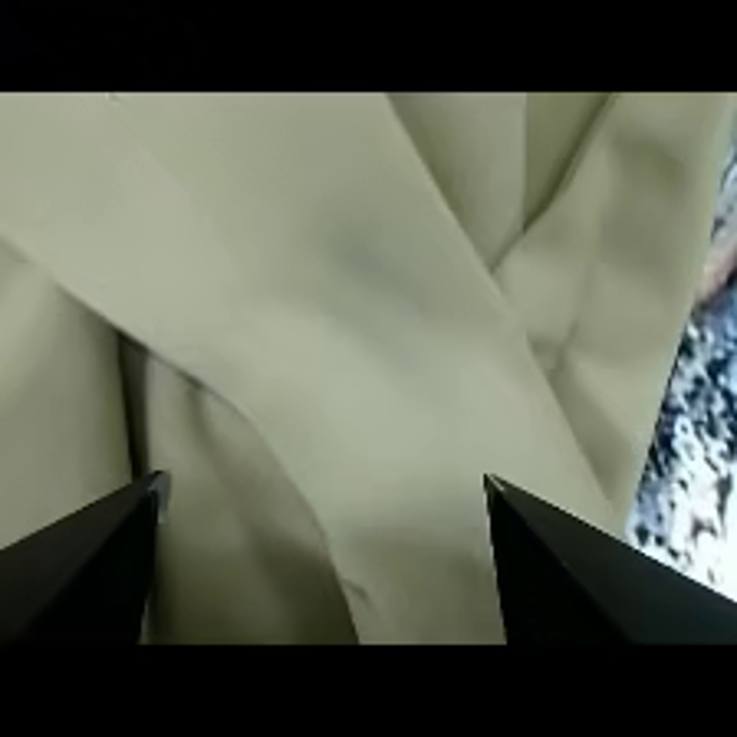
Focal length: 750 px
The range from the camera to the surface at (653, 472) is 8 inches.
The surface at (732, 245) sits 8 inches from the camera.
